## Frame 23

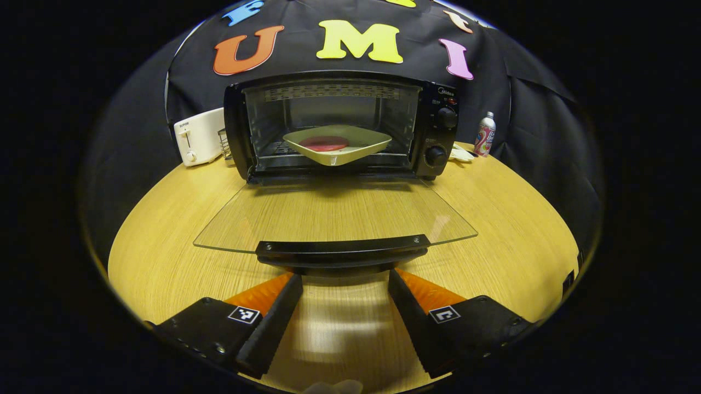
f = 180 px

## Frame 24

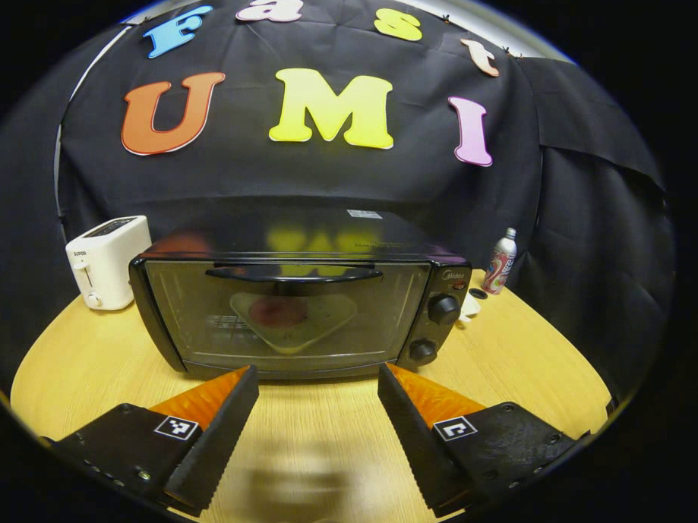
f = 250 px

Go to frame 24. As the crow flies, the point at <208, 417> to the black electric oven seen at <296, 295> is 5.1 inches.
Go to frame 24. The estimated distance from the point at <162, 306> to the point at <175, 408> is 5.3 inches.
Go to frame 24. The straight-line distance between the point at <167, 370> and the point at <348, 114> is 28.9 inches.
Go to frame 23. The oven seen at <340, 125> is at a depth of 11.7 inches.
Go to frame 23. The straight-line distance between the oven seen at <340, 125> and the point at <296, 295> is 12.0 inches.
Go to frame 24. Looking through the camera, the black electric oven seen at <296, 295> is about 7.5 inches away.
